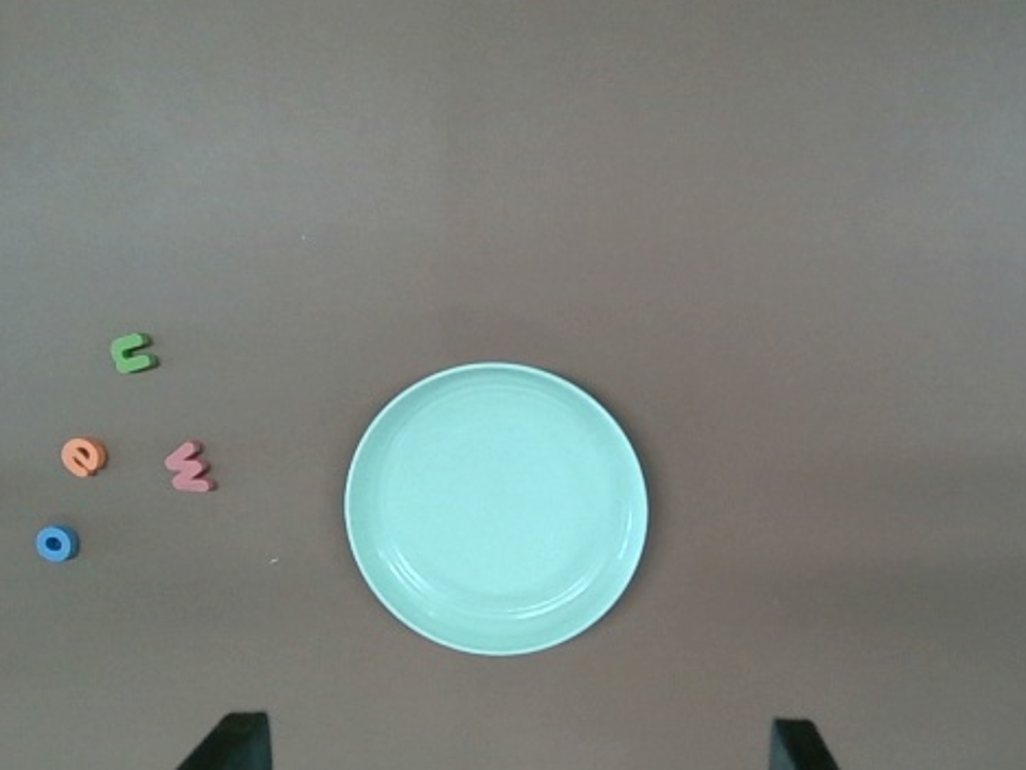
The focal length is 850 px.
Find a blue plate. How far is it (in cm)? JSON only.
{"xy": [494, 485], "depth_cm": 57.4}
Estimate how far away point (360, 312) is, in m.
0.562
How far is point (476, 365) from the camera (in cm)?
54.0
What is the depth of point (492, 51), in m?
0.529
